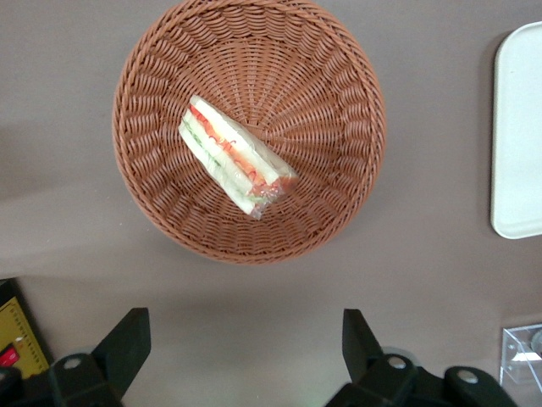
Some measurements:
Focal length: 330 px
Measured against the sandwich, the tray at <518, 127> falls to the right in the image.
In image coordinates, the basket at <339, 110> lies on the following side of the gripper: right.
